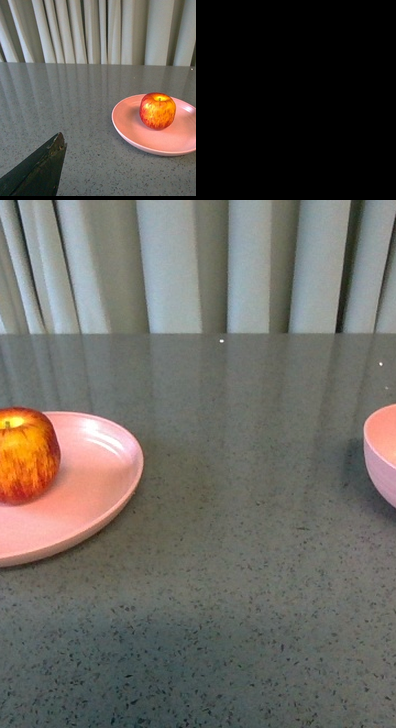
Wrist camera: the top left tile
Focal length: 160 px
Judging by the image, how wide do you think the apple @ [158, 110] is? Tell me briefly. 6.7cm or so.
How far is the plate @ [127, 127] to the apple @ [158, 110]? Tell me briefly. Straight line: 7.6cm.
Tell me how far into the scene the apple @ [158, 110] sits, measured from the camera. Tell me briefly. 30.1cm, roughly.
